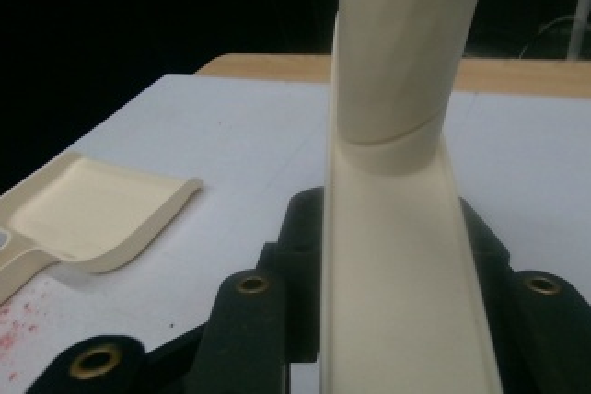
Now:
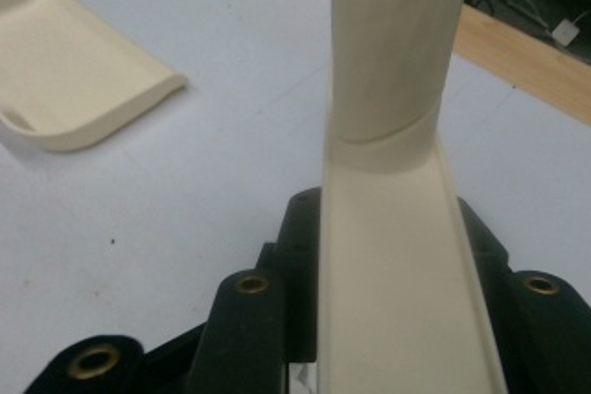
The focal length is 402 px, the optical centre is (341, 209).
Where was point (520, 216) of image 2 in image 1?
[525, 182]
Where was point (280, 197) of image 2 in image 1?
hidden
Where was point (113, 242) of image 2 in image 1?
[172, 325]
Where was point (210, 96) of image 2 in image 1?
[224, 188]
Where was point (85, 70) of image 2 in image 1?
[117, 205]
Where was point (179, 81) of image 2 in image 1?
[195, 184]
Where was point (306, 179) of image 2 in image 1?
hidden
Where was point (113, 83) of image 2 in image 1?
[141, 206]
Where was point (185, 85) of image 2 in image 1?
[200, 187]
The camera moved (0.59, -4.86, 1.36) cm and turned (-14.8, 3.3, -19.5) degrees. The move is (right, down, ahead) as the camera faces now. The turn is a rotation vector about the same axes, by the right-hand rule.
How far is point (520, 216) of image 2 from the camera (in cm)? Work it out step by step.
Match in image 1: (525, 182)
Lens distortion: small
Without the rotation = (525, 182) rotated by (14.8, -3.3, 19.5) degrees = (519, 139)
Parallax in y = 139 − 216 = -77 px
Pixels from centre = 139 − 209 = -70 px
Depth = (focal length × move down − pixels from centre × move ahead) ÷ parallax = (402 × (-4.86) − (-70) × 1.36) ÷ (-77) = (-1953.72 − (-95.2)) ÷ (-77) = -1858.52 ÷ (-77) = 24.1 cm
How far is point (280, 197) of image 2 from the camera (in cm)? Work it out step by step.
Match in image 1: hidden, so can't triangulate
Depth by eye ≈ 23.9 cm
